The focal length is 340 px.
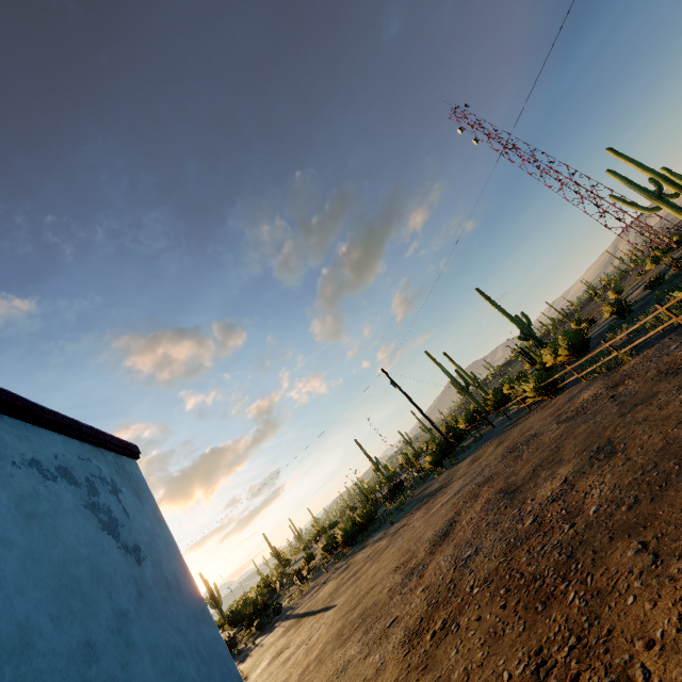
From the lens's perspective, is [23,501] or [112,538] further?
[112,538]

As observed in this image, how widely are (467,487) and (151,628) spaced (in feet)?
37.0

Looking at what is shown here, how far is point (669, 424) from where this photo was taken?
513 cm

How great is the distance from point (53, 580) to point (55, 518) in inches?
24.5

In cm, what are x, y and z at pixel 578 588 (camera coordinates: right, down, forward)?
(246, 257, 354)

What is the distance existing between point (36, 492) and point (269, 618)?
24522mm

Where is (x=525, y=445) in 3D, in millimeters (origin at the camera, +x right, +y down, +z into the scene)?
(6189, 3513, 11414)

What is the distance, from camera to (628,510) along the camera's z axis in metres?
4.02

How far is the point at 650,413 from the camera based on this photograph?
19.7 ft

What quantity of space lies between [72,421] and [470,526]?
804 centimetres

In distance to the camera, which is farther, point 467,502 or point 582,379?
point 582,379

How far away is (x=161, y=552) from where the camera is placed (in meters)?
4.52

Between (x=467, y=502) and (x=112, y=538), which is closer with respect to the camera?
(x=112, y=538)

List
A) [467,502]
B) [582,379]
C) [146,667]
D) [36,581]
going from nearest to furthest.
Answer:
1. [36,581]
2. [146,667]
3. [467,502]
4. [582,379]

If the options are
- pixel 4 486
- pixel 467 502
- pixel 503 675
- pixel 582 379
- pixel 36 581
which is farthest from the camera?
pixel 582 379

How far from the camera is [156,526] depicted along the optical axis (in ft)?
15.9

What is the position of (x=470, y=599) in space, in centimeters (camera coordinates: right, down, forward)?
(192, 384, 507)

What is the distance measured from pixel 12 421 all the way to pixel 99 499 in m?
1.27

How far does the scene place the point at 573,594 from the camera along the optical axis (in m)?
3.52

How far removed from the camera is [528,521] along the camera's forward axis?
19.2 ft

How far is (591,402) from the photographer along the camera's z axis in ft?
33.6

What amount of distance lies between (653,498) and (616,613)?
1624 millimetres

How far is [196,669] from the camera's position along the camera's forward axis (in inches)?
144
